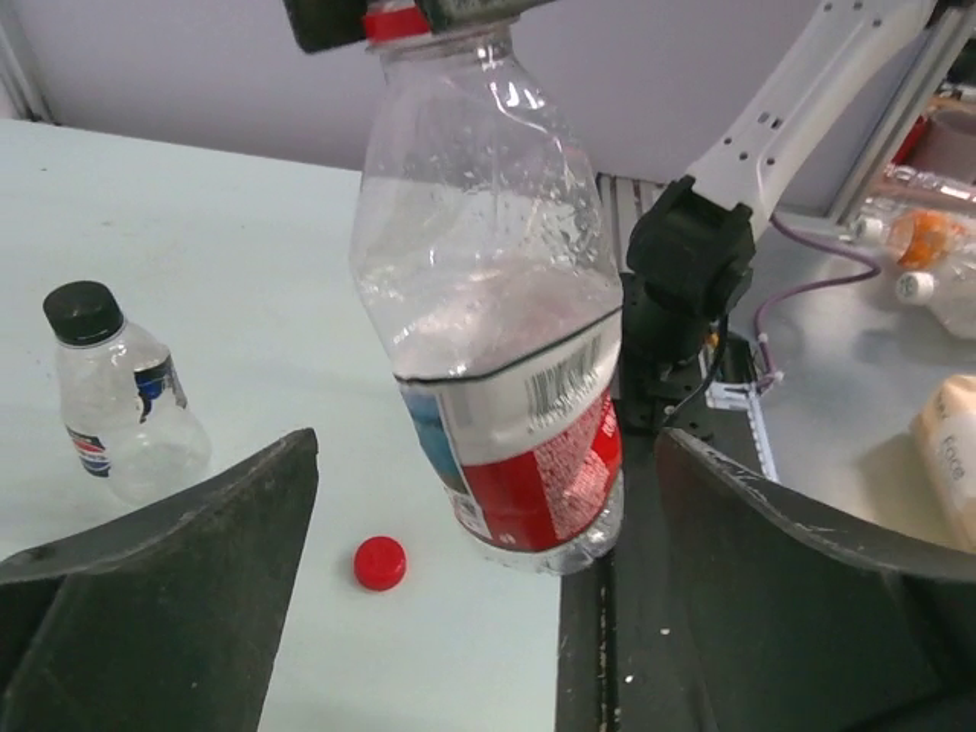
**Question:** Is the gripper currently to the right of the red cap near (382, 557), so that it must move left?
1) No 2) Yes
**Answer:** 2

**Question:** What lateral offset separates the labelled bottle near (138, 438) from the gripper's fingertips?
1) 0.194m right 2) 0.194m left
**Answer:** 2

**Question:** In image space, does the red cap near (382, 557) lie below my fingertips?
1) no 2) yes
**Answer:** 2

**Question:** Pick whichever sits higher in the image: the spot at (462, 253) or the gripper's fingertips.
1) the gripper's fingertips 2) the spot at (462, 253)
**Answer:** 2

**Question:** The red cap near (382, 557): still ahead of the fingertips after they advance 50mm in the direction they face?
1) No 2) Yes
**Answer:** 2

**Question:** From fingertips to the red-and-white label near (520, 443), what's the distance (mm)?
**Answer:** 9mm

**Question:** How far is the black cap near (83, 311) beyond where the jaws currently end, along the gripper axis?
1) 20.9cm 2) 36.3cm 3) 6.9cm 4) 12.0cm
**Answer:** 4

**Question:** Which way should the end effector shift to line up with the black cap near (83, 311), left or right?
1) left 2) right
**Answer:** 1

